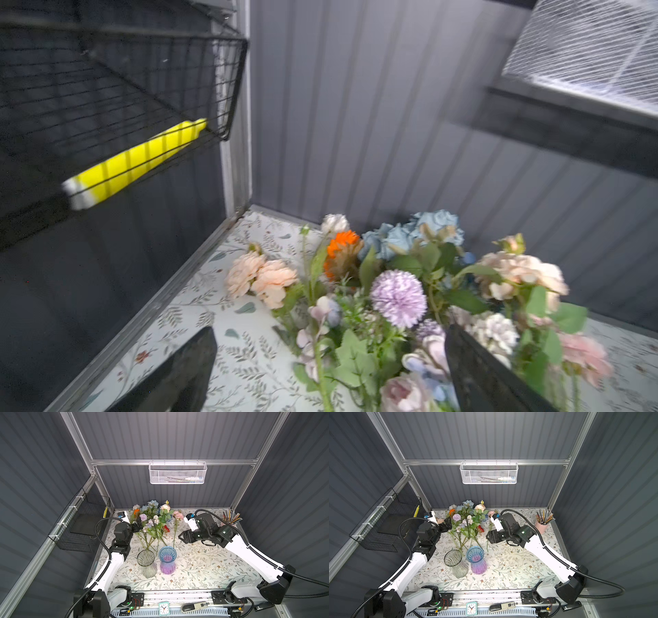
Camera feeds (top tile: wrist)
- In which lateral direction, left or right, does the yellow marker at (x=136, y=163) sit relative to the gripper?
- Left.
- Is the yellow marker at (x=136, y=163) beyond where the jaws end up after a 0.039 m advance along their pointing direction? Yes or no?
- Yes.
